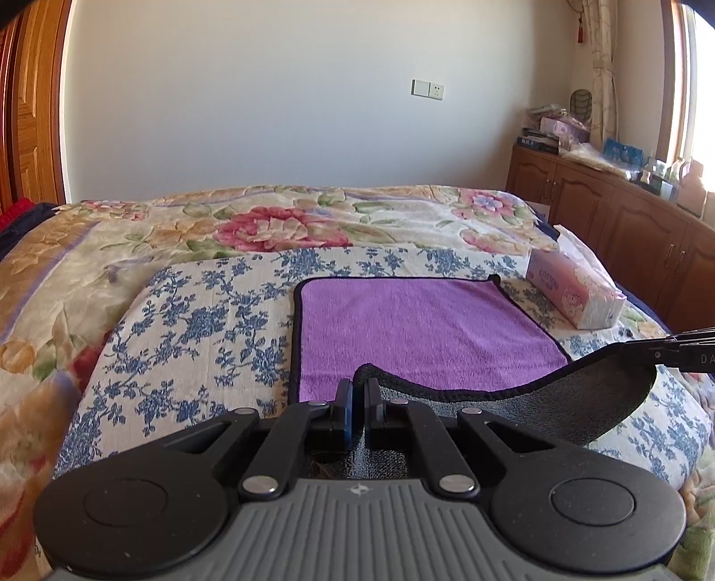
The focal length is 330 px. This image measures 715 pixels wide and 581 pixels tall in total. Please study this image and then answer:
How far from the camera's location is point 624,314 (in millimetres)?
495

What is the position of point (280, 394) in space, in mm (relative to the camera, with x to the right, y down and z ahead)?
(-65, 68, 257)

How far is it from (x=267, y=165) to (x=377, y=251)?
1.228 m

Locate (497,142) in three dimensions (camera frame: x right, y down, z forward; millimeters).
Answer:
(777, -960, 1625)

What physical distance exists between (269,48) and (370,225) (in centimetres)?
120.1

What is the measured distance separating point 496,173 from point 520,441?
2.001m

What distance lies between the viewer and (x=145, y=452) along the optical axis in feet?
0.204

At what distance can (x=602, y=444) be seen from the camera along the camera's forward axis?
22.0 centimetres

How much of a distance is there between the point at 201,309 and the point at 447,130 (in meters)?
1.660

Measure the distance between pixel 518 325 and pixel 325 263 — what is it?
0.922 ft

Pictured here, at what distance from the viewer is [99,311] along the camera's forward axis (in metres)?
0.351

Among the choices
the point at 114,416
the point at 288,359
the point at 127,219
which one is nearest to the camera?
the point at 114,416

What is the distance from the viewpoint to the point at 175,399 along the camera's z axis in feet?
0.770

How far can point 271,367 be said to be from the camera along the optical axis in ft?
0.935

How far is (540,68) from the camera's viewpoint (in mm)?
1379

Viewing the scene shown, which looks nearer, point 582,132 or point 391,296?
point 391,296

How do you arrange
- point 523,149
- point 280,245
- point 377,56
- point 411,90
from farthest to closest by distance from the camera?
point 523,149, point 411,90, point 377,56, point 280,245

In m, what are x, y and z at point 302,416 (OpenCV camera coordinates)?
(-0.017, 0.030, 0.090)

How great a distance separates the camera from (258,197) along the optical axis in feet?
2.527

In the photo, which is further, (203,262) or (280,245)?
(280,245)

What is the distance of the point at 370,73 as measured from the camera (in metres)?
1.317

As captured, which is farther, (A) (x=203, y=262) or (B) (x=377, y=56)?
(B) (x=377, y=56)

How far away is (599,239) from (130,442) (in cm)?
161.3
